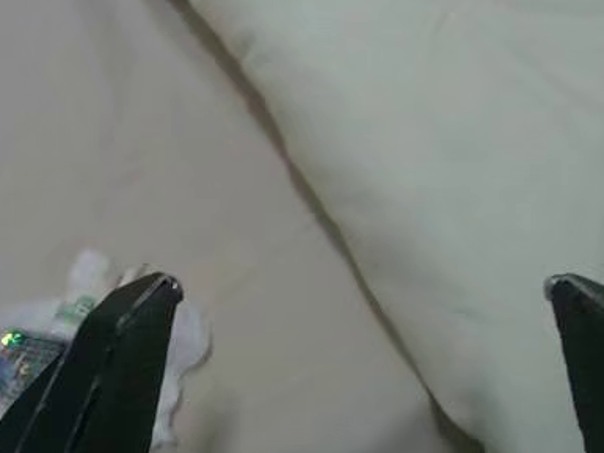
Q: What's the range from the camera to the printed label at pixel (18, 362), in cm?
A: 23.2 cm
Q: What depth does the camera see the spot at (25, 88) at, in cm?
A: 31.5 cm
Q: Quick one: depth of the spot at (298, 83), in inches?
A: 9.5 in
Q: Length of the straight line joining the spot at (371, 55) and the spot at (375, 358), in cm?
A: 11.0 cm
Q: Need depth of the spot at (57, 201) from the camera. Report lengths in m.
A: 0.274 m
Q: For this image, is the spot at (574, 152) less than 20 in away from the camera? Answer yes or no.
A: yes
